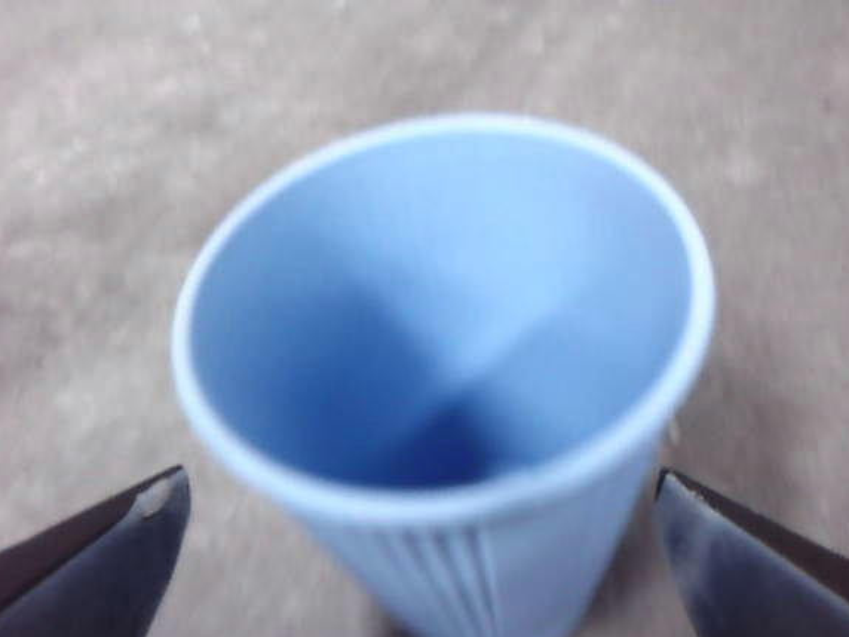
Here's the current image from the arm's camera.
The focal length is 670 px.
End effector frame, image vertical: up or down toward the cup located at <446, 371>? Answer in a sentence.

That's a move up.

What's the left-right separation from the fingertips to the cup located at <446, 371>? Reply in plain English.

5 mm to the right to line up with the cup located at <446, 371>.

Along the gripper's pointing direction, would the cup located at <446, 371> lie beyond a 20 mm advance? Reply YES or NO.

YES

